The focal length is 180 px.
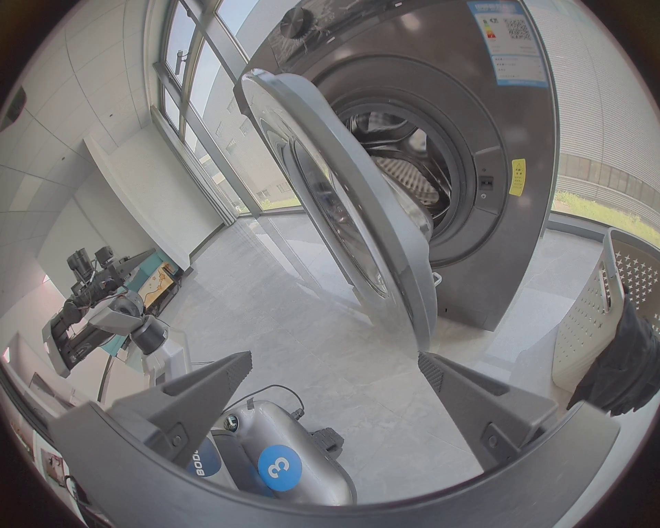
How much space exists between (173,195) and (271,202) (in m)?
2.355

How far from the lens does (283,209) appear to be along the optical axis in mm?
2083

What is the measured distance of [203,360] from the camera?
89.3 cm

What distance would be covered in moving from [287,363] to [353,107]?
824mm

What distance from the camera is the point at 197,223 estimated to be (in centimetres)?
305.4

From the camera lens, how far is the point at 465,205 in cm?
24.6

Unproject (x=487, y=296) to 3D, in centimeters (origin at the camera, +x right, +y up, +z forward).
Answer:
(37.3, -7.7, 33.5)

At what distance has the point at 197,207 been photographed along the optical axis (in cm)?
298.3

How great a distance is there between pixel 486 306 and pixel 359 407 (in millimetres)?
459

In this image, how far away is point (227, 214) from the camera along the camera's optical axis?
3.113 meters

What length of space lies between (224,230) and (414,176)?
12.154 ft

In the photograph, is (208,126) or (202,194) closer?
(208,126)

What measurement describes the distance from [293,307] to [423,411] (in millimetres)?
712

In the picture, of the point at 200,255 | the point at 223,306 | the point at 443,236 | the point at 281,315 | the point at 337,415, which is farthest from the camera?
the point at 200,255

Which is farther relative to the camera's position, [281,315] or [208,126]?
[208,126]

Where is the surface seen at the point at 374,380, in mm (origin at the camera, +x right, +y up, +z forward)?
(139, -365, 493)

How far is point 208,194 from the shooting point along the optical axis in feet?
9.248

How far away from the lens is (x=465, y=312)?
42.5 cm

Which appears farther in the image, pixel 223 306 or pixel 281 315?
pixel 223 306

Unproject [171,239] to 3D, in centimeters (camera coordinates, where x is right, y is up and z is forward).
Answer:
(-276.6, 43.2, 245.2)

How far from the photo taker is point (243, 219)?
3029 mm

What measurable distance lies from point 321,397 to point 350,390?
107 millimetres

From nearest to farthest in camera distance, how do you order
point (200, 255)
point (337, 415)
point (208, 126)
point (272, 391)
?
point (337, 415) < point (272, 391) < point (208, 126) < point (200, 255)
